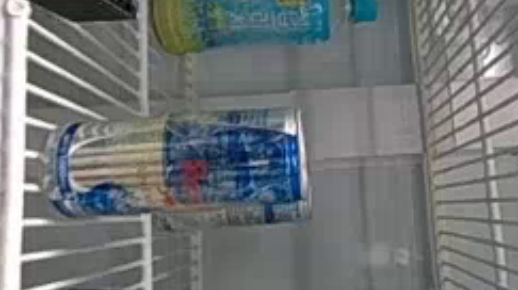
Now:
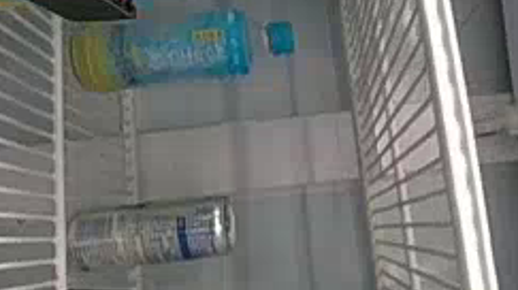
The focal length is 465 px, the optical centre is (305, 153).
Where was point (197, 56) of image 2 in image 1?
[280, 19]
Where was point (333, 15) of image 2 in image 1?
out of view
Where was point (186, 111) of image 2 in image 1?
[248, 78]
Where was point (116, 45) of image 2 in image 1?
[199, 5]
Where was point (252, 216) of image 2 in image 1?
[312, 186]
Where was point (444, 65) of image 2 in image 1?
out of view
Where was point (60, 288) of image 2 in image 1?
[145, 246]
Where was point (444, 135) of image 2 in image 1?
out of view
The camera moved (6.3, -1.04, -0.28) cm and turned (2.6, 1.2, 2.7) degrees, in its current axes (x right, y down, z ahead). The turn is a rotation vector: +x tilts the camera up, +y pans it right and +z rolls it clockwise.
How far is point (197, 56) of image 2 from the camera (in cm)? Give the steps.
In image 1: (280, 19)
Lens distortion: small
Corrected for the turn = (280, 19) rotated by (-2.6, -1.2, -2.7) degrees = (265, 43)
Shift in x = 265 − 197 = 68 px
Pixels from centre = 265 − 305 = -40 px
Depth = (focal length × move right − pixels from centre × move ahead) ÷ shift = (465 × 6.3 − (-40) × (-0.28)) ÷ 68 = (2929.5 − 11.2) ÷ 68 = 2918.3 ÷ 68 = 42.9 cm
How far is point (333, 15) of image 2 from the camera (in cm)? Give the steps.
In image 1: out of view, so can't triangulate
Estimated depth ≈ 60.1 cm
